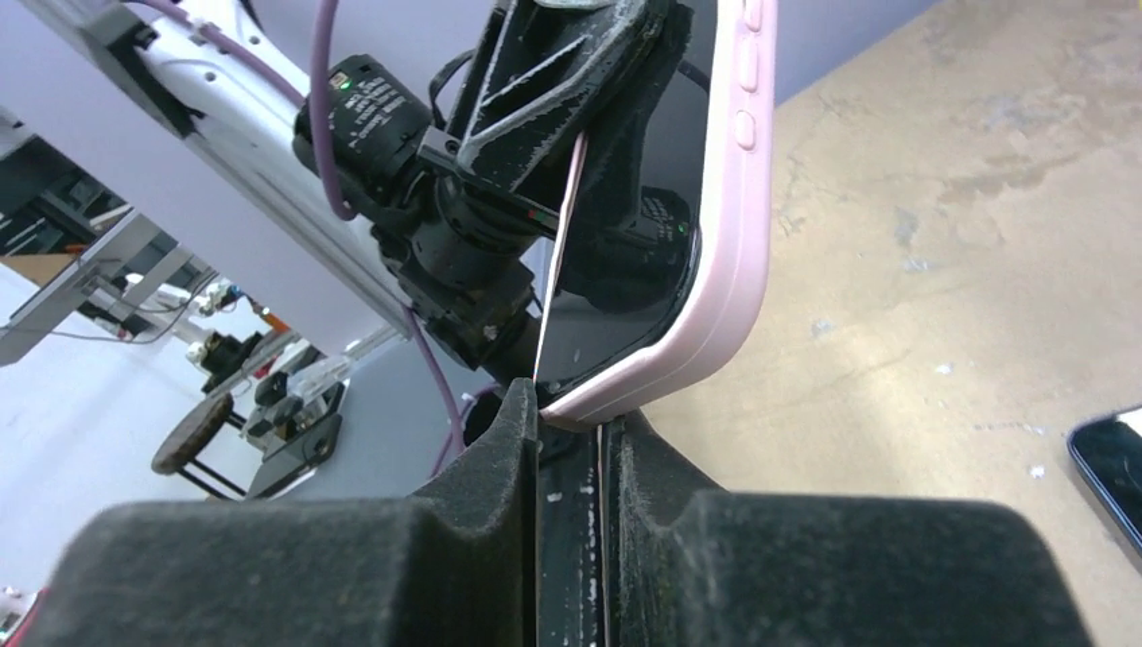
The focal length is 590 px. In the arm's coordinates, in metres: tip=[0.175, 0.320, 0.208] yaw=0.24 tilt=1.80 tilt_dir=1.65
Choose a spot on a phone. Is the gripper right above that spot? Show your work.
Phone: pixel (652, 303)
Going straight down, the gripper lands: below the image
Error right in the image: about 0.038 m
Error up in the image: about -0.034 m, after correcting for the viewing angle (in raw pixels, the point is above the landing spot)
Image right, in the arm's axes = (cos(yaw), sin(yaw)) = (cos(0.24), sin(0.24)) = (0.971, 0.238)
Image up, in the arm's axes = (-sin(yaw), cos(yaw)) = (-0.238, 0.971)
Move = error right * image right + error up * image up = 0.038 * (0.971, 0.238) + (-0.034) * (-0.238, 0.971) = (0.045, -0.024) m
Goal = tip + move = (0.175, 0.320) + (0.045, -0.024) = (0.220, 0.296) m
Length of the move = sqrt(0.045^2 + (-0.024)^2) = 0.051 m
Lined up (within 0.02 m)? 0.051 >= 0.02, so no
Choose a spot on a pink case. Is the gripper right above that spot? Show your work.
Pink case: pixel (707, 333)
Going straight down, the gripper lands: below the image
Error right in the image: about 0.045 m
Error up in the image: about -0.046 m, after correcting for the viewing angle (in raw pixels, the point is above the landing spot)
Image right, in the arm's axes = (cos(yaw), sin(yaw)) = (cos(0.24), sin(0.24)) = (0.971, 0.238)
Image up, in the arm's axes = (-sin(yaw), cos(yaw)) = (-0.238, 0.971)
Move = error right * image right + error up * image up = 0.045 * (0.971, 0.238) + (-0.046) * (-0.238, 0.971) = (0.055, -0.034) m
Goal = tip + move = (0.175, 0.320) + (0.055, -0.034) = (0.230, 0.286) m
Length of the move = sqrt(0.055^2 + (-0.034)^2) = 0.065 m
Lined up (within 0.02 m)? 0.065 >= 0.02, so no
